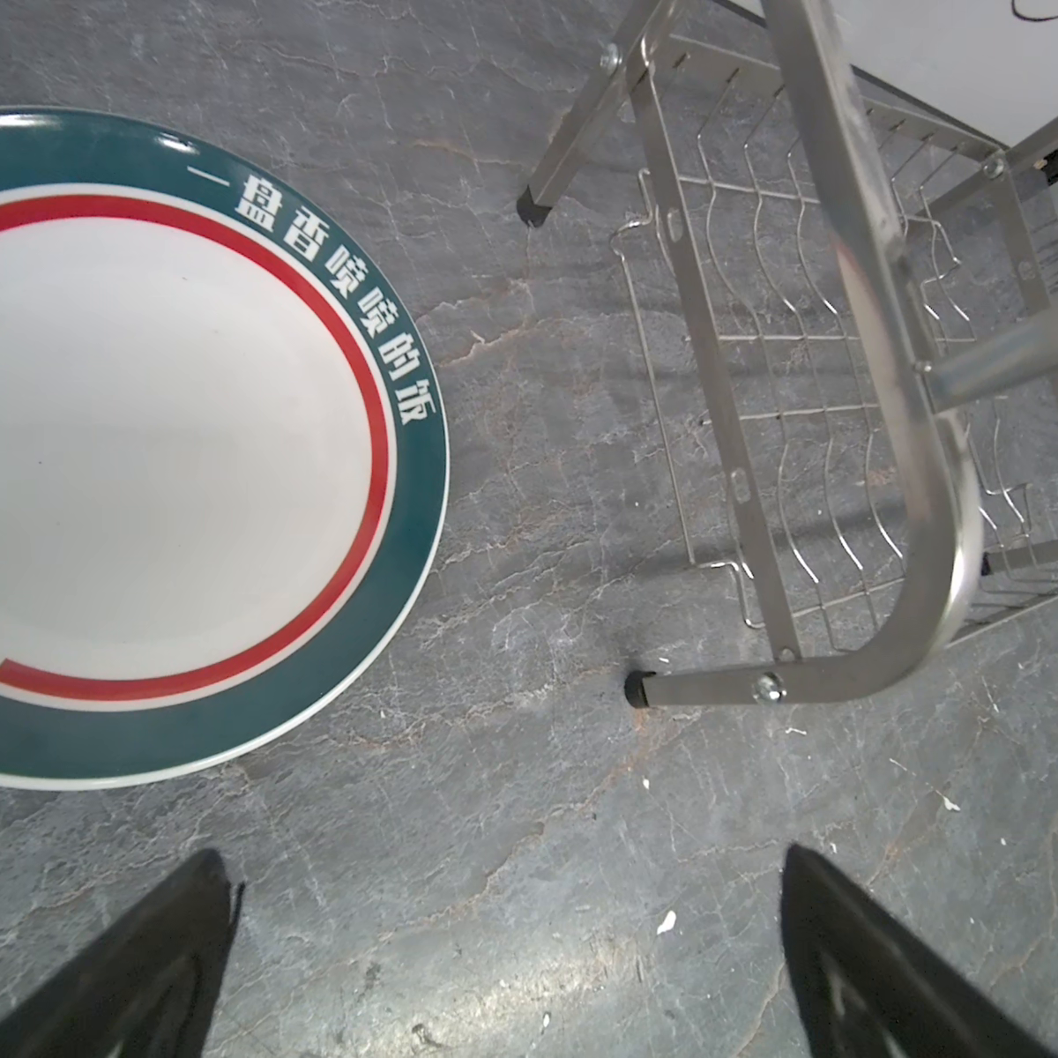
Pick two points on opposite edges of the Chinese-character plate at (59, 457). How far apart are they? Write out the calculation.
Physical size ≈ 19.7 cm
Edge pixels: (58, 110), (58, 787)
Apparent size = 787 - 110 = 677 px
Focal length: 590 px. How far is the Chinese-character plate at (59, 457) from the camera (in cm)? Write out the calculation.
Distance from the camera = focal length × physical size / apparent size = 590 × 19.7 / 677 = 17.2 cm
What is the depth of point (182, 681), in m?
0.187
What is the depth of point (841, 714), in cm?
33.1
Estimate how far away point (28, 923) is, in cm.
16.8
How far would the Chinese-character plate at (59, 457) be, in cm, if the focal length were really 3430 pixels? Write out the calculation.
Distance from the camera = focal length × physical size / apparent size = 3430 × 19.7 / 677 = 99.8 cm
